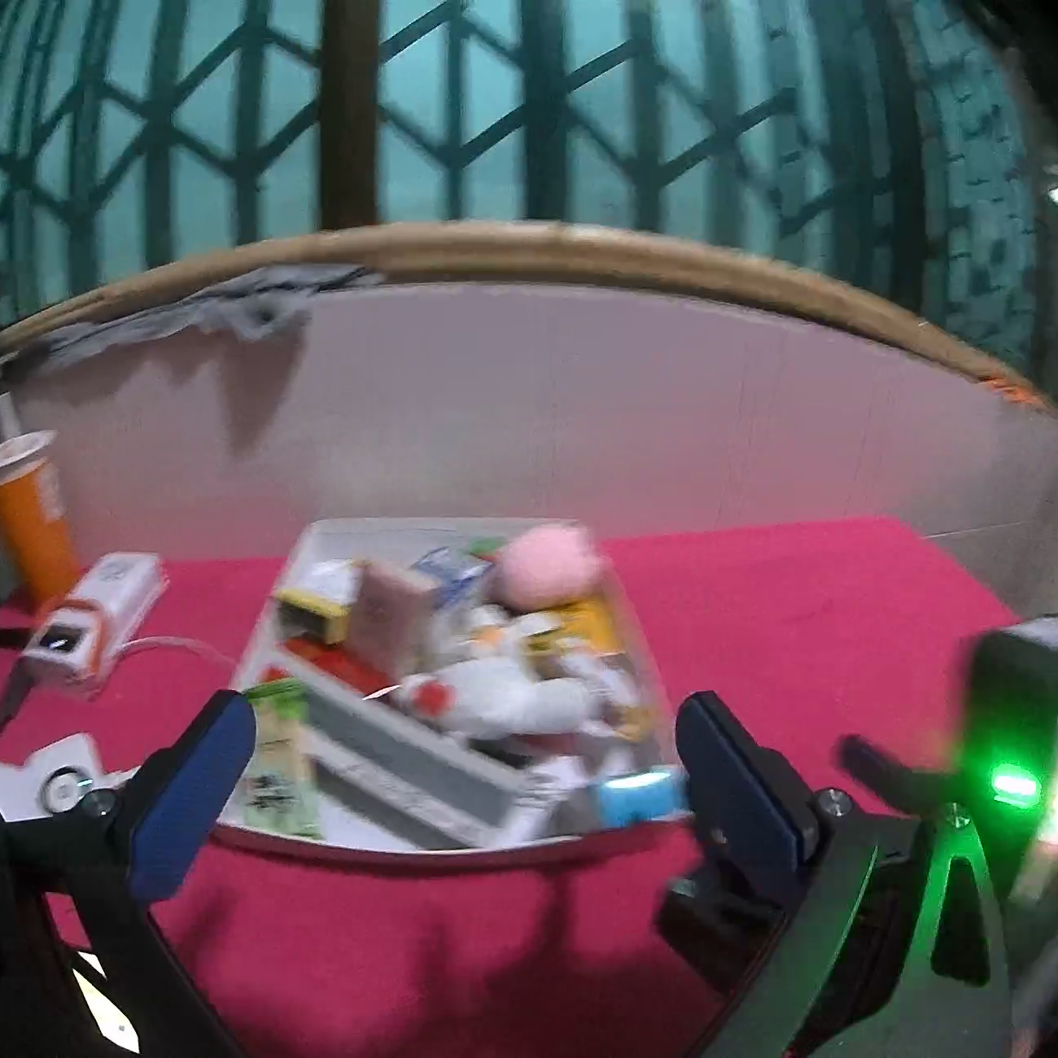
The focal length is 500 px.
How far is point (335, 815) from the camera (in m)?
0.251
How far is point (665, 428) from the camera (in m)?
0.465
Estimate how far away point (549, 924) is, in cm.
19.7
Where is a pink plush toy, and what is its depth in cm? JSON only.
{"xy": [553, 563], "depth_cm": 35.2}
